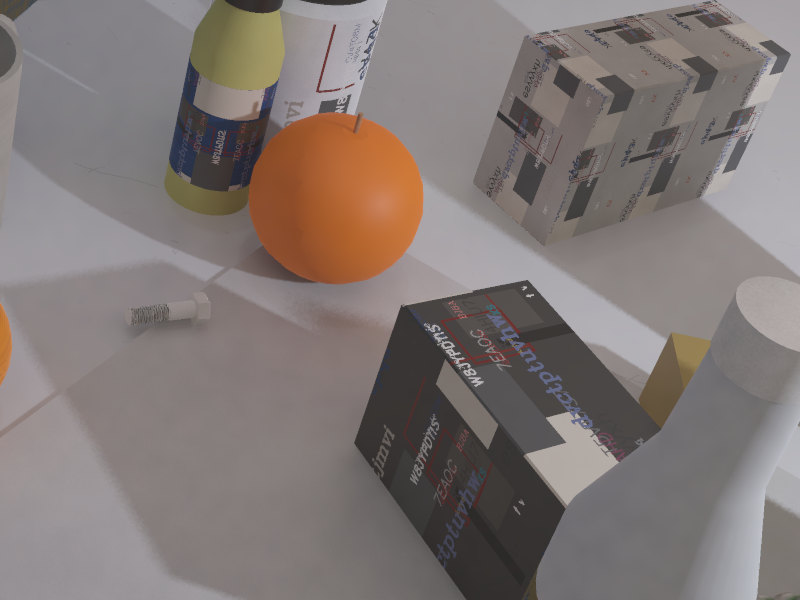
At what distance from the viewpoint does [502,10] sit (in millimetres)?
1002

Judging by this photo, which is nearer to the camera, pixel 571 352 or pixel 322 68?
pixel 571 352

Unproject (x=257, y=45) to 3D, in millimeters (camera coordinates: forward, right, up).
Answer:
(691, -65, 116)

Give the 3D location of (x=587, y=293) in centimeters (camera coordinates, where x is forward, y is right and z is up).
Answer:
(77.7, 9.6, 0.3)

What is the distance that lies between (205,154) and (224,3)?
7.5 cm

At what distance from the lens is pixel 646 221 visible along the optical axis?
33.31 inches

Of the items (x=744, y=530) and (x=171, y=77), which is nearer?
(x=744, y=530)

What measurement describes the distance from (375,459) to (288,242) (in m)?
0.12

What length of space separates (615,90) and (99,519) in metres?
0.34

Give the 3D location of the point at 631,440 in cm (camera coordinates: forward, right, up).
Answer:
(56.8, 8.7, -5.3)

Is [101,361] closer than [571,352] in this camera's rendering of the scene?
No

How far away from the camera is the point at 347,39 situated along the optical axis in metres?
0.74

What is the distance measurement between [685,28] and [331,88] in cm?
20.8

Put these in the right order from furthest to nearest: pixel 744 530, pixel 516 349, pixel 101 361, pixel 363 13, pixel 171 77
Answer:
pixel 171 77
pixel 363 13
pixel 101 361
pixel 516 349
pixel 744 530

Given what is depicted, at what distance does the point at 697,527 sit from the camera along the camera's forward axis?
405 mm

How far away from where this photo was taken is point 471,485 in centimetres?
57.6

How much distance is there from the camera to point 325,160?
676 millimetres

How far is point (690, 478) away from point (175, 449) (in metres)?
0.27

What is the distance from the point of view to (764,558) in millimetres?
656

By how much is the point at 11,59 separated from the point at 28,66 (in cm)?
14.9

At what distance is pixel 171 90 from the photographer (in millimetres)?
822

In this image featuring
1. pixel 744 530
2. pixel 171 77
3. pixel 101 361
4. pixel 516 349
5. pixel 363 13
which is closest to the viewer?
pixel 744 530

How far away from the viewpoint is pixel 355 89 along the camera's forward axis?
2.534 feet
